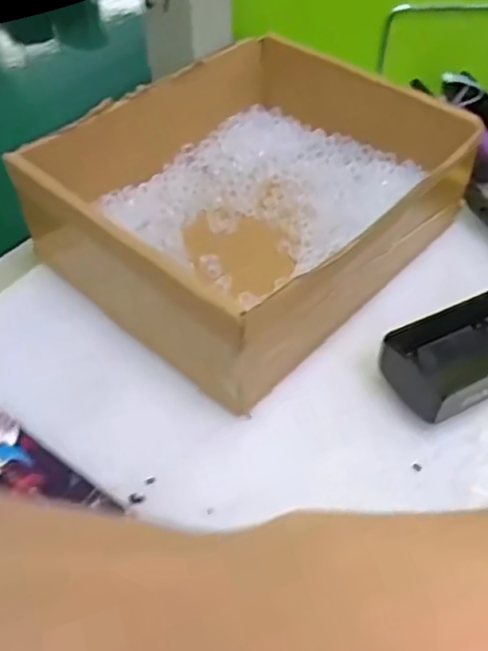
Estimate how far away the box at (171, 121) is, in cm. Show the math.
Endpoints: (152, 350), (430, 96)
True span ≈ 21.8 cm
Apparent span = √((430 - 152)² + (350 - 96)²) = 377 px
Focal length ≈ 640 px
Depth = focal length × true span / apparent span = 640 × 21.8 / 377 = 37.0 cm
